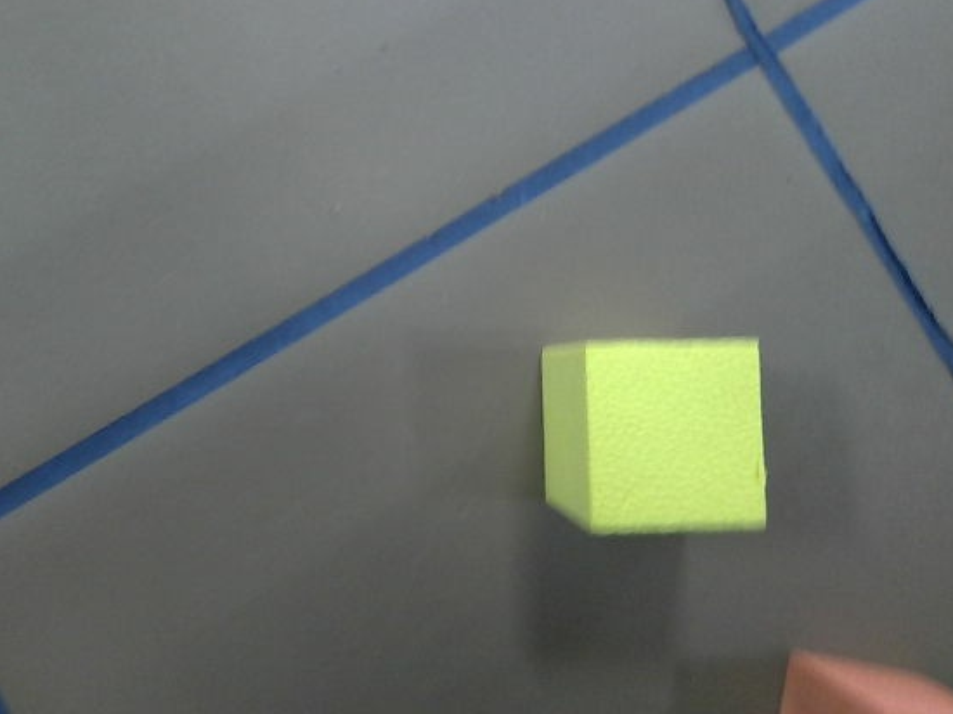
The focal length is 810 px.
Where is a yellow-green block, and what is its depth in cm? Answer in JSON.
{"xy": [652, 423], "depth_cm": 26.4}
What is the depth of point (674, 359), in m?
0.266
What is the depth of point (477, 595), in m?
0.318
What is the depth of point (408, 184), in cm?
32.8
